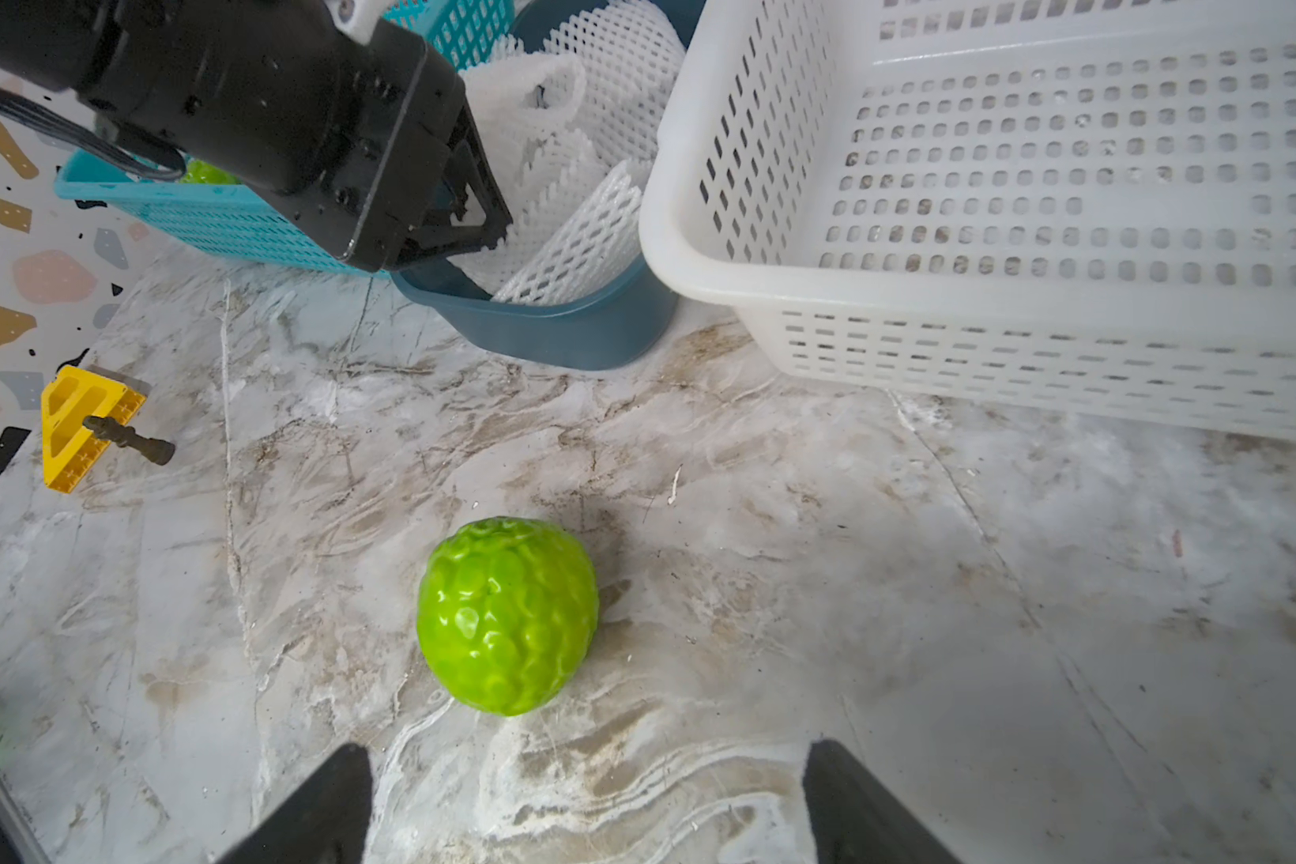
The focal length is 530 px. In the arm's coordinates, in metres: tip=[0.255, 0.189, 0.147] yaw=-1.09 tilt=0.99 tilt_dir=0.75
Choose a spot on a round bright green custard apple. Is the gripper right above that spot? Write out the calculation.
Round bright green custard apple: pixel (508, 601)
Going straight down, the gripper lands at: (716, 767)
Error right in the image ≈ -0.058 m
Error up in the image ≈ 0.048 m
Image right, in the arm's axes = (cos(yaw), sin(yaw)) = (cos(-1.09), sin(-1.09)) = (0.462, -0.887)
Image up, in the arm's axes = (-sin(yaw), cos(yaw)) = (0.887, 0.462)
Move = error right × image right + error up × image up = -0.058 × (0.462, -0.887) + 0.048 × (0.887, 0.462) = (0.016, 0.074) m
New position = tip + move = (0.255, 0.189) + (0.016, 0.074) = (0.271, 0.263) m
Length of the move = √(0.016² + 0.074²) = 0.076 m
Lined up (within 0.02 m)? 0.076 ≥ 0.02, so no
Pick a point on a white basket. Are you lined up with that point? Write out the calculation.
White basket: pixel (1035, 202)
Going straight down, the gripper lands at: (716, 767)
Error right in the image ≈ 0.164 m
Error up in the image ≈ 0.211 m
Image right, in the arm's axes = (cos(yaw), sin(yaw)) = (cos(-1.09), sin(-1.09)) = (0.462, -0.887)
Image up, in the arm's axes = (-sin(yaw), cos(yaw)) = (0.887, 0.462)
Move = error right × image right + error up × image up = 0.164 × (0.462, -0.887) + 0.211 × (0.887, 0.462) = (0.263, -0.048) m
New position = tip + move = (0.255, 0.189) + (0.263, -0.048) = (0.518, 0.141) m
Length of the move = √(0.263² + (-0.048)²) = 0.267 m
Lined up (within 0.02 m)? 0.267 ≥ 0.02, so no
